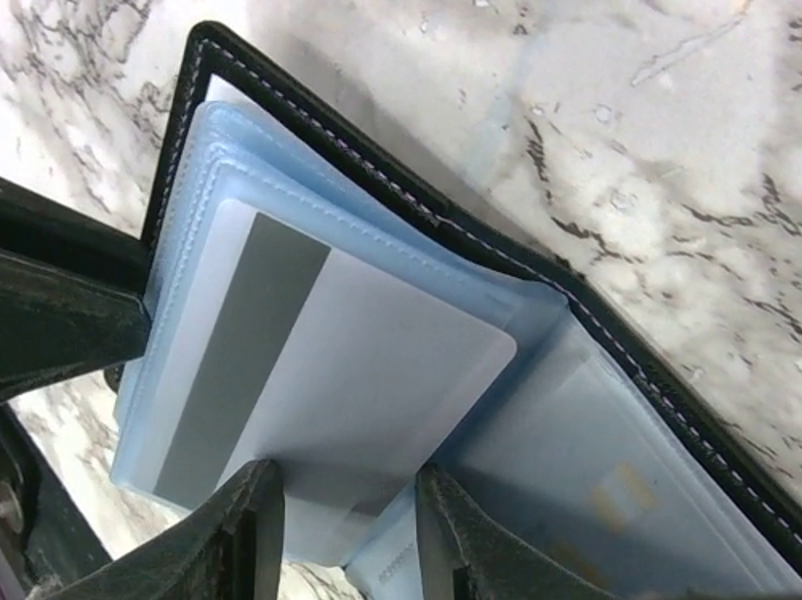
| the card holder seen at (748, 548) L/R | right |
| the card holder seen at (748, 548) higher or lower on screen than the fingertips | lower |
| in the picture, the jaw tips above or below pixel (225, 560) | above |
